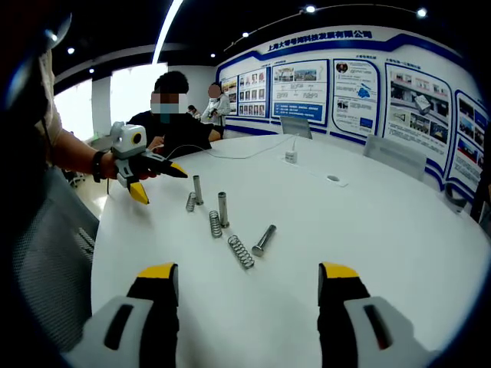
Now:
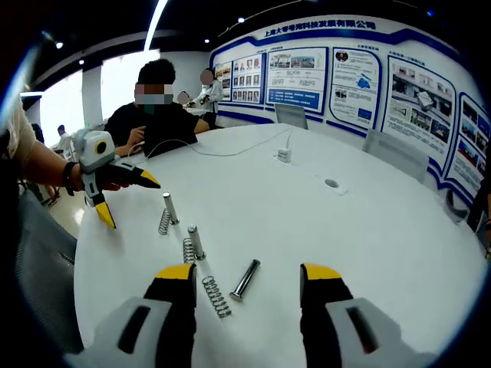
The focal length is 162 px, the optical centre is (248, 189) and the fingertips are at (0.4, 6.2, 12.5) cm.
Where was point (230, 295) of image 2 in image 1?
[253, 250]
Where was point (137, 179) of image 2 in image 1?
[166, 169]
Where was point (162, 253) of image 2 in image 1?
[189, 226]
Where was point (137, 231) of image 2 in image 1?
[165, 210]
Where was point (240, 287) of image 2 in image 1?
[263, 241]
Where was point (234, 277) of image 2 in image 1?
[255, 239]
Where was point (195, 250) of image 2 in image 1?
[220, 220]
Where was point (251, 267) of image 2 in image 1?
[269, 229]
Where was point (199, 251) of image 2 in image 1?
[224, 220]
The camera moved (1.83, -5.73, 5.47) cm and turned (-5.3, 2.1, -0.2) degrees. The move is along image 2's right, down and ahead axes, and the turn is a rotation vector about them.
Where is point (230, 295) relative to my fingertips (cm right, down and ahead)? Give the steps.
In image 1: (253, 250)
Lens distortion: too large to triangulate
Estimated depth ≈ 15.1 cm
Right of the camera ≈ -2.0 cm
Down from the camera ≈ 11.8 cm
Offset = (right, down, depth) - fingertips = (-2.0, 11.8, 15.1) - (0.4, 6.2, 12.5) = (-2.4, 5.6, 2.6) cm
Between the fingers? no
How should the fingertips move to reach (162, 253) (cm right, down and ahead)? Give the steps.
In image 1: (189, 226)
Lens distortion: too large to triangulate
Estimated depth ≈ 19.7 cm
Right of the camera ≈ -12.5 cm
Down from the camera ≈ 9.3 cm
Offset = (right, down, depth) - fingertips = (-12.5, 9.3, 19.7) - (0.4, 6.2, 12.5) = (-12.9, 3.1, 7.2) cm
Between the fingers? no
